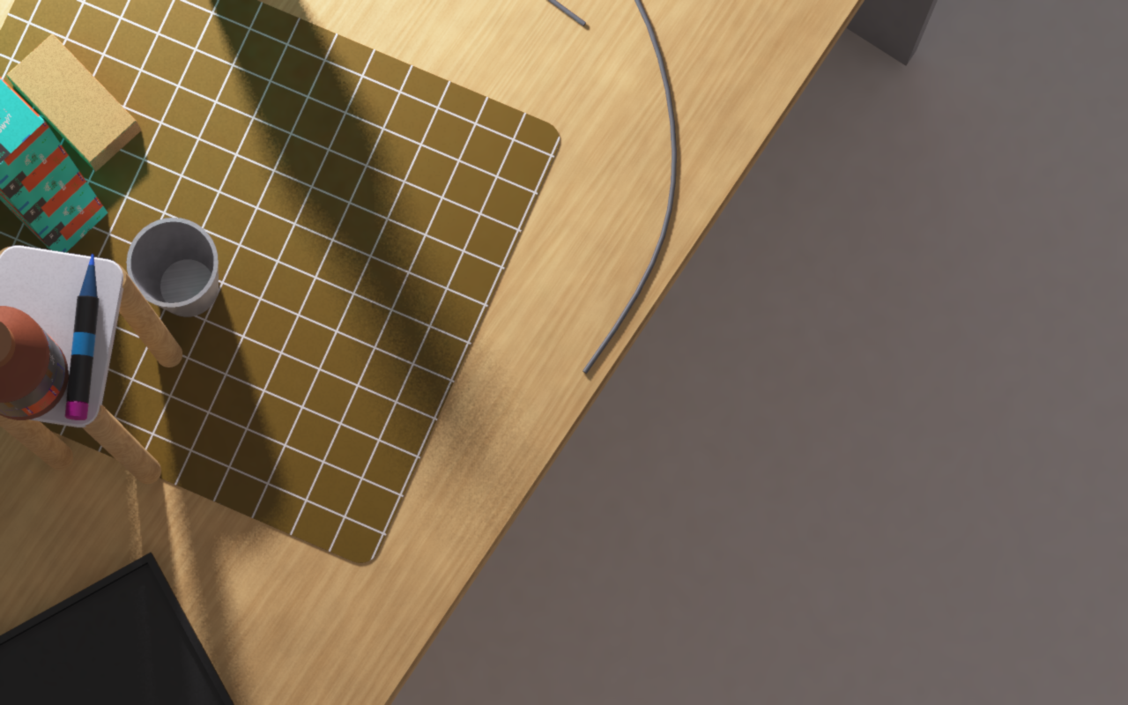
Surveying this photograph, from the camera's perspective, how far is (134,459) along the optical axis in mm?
2170

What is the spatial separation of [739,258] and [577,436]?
254mm

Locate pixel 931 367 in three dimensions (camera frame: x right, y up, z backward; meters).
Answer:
(0.383, -0.015, -3.161)

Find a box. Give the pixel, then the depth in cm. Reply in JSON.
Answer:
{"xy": [74, 102], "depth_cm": 230.5}

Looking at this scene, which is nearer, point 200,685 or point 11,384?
point 11,384

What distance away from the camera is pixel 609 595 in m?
3.121

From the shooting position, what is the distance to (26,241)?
2.317 metres

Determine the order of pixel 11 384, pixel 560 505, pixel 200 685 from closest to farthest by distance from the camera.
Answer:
1. pixel 11 384
2. pixel 200 685
3. pixel 560 505

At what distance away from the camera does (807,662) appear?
122.40 inches

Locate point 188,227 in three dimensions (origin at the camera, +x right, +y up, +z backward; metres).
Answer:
(-0.276, 0.092, -2.233)

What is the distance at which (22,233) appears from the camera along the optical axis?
231.8 centimetres

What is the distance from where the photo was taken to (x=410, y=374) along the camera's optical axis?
2.299 metres

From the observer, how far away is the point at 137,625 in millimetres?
2265

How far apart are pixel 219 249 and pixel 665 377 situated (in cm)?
92.7

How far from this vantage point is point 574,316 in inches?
90.86

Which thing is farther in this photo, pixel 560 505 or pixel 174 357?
pixel 560 505

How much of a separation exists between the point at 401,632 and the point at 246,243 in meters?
0.320

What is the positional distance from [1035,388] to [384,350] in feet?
3.481
